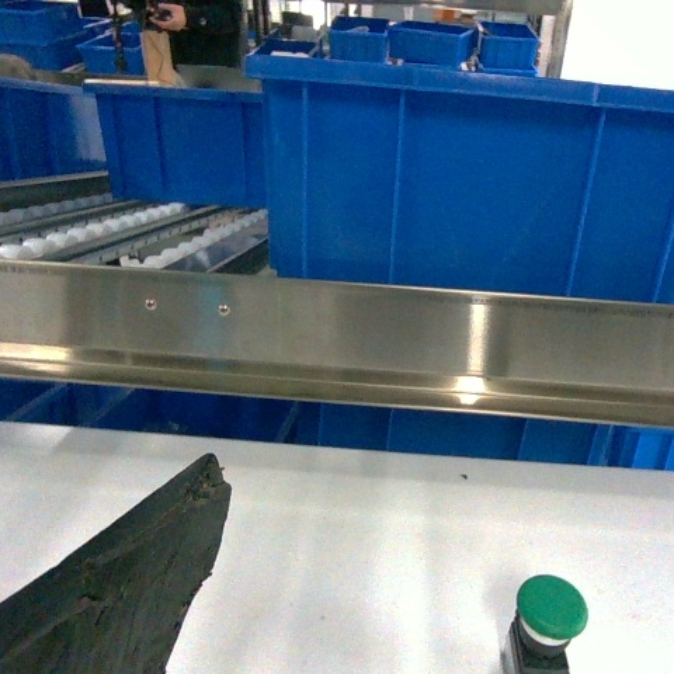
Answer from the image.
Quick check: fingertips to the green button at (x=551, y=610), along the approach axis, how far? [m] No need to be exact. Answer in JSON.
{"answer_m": 0.11}

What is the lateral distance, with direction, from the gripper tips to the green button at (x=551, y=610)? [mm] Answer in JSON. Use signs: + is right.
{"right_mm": 63}

